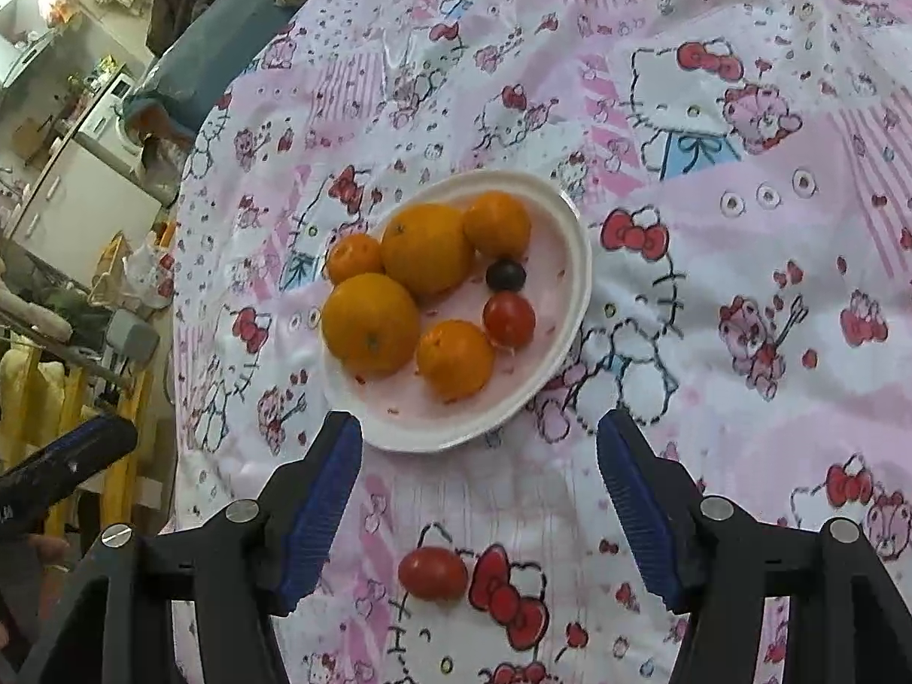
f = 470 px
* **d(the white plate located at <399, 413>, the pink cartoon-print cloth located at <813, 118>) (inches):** 12.1
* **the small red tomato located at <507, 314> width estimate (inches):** 1.2
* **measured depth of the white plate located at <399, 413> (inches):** 10.9
